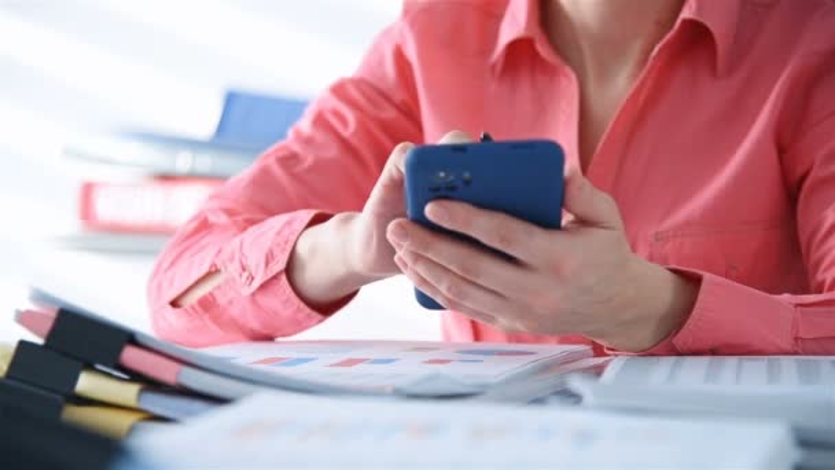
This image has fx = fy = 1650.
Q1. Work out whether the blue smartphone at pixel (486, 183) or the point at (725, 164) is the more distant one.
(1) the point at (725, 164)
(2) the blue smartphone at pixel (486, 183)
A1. 1

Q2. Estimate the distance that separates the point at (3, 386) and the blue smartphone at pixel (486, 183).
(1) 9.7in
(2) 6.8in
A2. 1

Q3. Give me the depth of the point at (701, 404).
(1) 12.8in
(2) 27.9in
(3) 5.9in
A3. 2

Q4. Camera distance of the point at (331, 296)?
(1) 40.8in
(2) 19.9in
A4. 1

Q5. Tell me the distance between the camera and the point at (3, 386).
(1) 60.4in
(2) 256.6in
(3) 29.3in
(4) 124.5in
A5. 3

